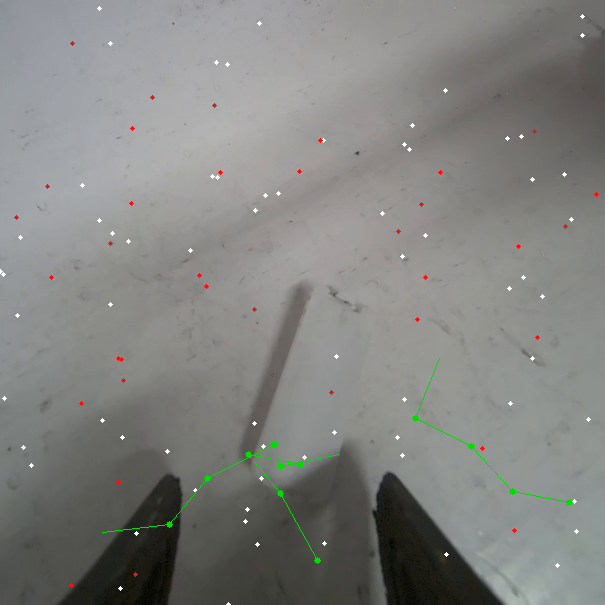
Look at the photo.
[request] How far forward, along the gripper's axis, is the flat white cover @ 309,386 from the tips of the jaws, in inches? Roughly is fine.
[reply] around 1 inch
